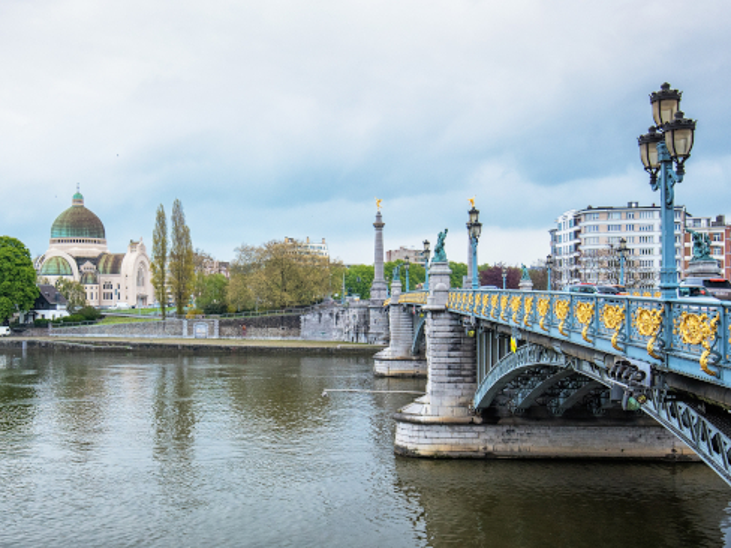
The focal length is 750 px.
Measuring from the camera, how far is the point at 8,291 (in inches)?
3011

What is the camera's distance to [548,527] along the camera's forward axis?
18.4m

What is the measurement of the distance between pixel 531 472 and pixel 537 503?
2.72m

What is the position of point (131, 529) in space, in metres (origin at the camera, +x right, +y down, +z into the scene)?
(-5.74, 6.26, 17.96)

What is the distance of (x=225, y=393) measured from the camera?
4026 cm

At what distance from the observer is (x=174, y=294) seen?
3054 inches

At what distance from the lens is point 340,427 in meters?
30.5

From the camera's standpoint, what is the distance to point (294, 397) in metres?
38.5

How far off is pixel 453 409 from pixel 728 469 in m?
15.8

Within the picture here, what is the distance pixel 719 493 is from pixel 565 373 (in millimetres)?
5984

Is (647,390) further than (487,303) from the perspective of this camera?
No

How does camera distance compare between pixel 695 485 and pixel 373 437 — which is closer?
pixel 695 485

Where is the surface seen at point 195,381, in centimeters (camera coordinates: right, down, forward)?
(-1055, 665, 4583)

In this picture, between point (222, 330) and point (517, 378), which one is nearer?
point (517, 378)

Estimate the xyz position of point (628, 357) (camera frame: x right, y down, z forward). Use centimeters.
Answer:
(370, 118, 1103)

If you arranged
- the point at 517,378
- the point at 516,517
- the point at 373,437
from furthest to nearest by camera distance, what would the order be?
1. the point at 373,437
2. the point at 517,378
3. the point at 516,517

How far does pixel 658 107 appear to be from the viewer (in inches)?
396

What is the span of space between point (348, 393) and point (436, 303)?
15.2m

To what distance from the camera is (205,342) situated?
69929 millimetres

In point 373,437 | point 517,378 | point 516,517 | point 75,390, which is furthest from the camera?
point 75,390

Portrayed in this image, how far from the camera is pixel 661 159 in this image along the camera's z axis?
33.9 ft

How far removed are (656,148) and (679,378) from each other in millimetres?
3165

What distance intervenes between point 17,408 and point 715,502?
29.5 metres
